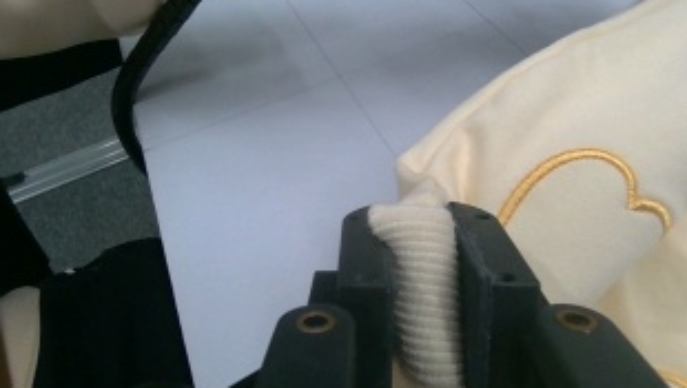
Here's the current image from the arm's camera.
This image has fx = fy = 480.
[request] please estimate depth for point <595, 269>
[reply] 0.157 meters
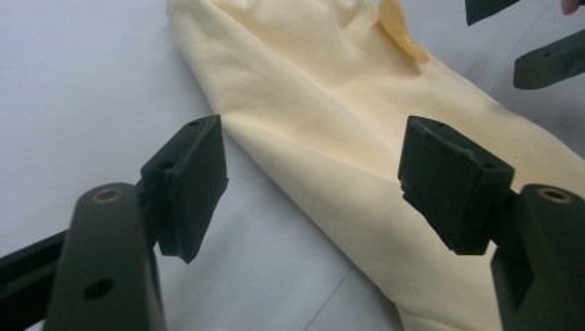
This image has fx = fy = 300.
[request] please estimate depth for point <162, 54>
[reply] 0.187 meters
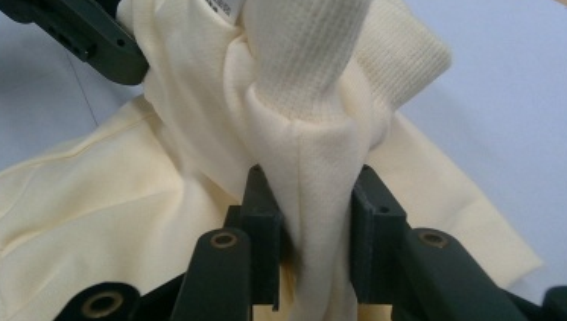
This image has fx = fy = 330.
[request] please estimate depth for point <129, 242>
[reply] 0.133 meters
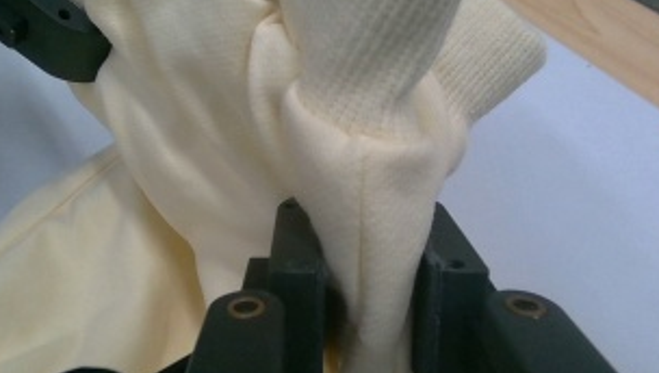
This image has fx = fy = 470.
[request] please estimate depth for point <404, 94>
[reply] 0.072 meters
